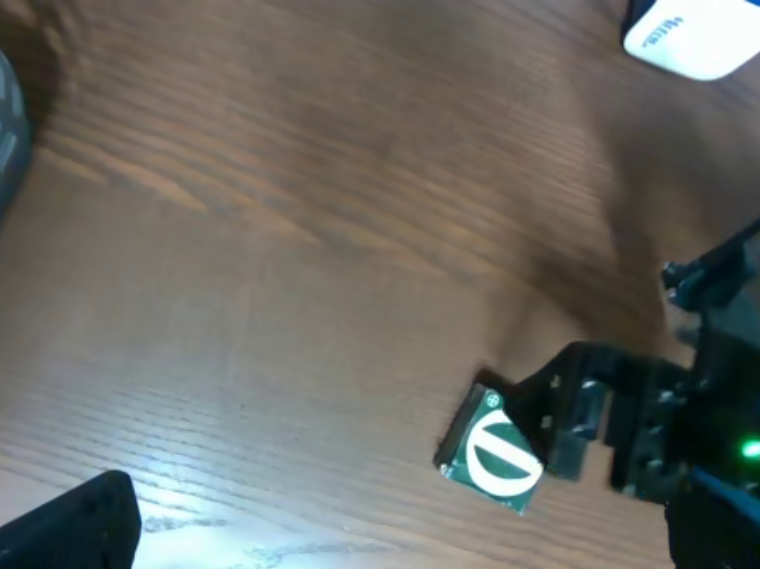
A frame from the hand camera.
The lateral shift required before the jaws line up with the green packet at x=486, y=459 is 5.6 cm right.
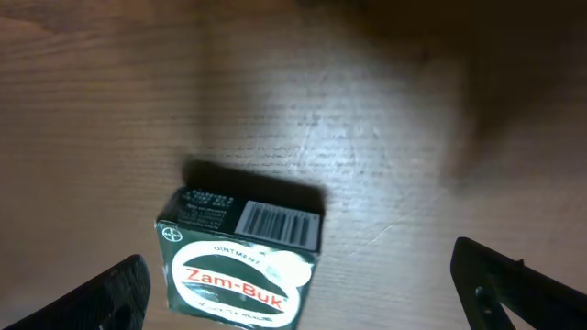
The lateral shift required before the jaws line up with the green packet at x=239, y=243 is 1.9 cm left.
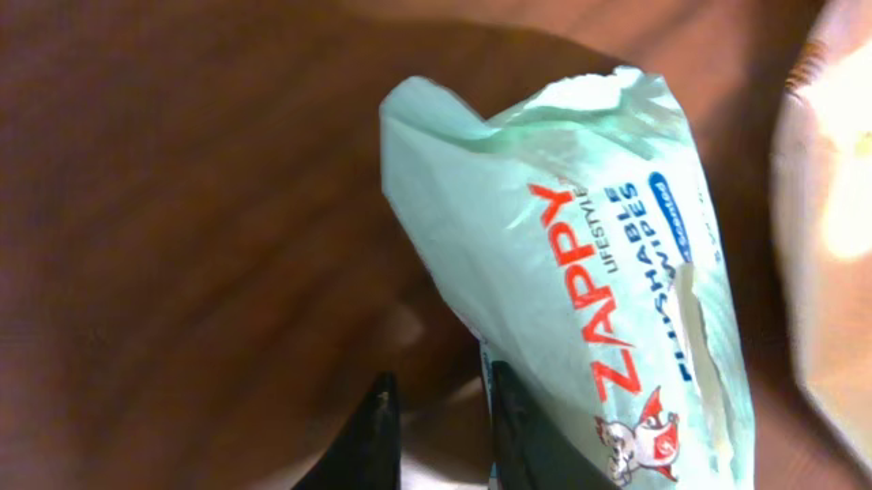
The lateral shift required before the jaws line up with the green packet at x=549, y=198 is 2.0 cm right.
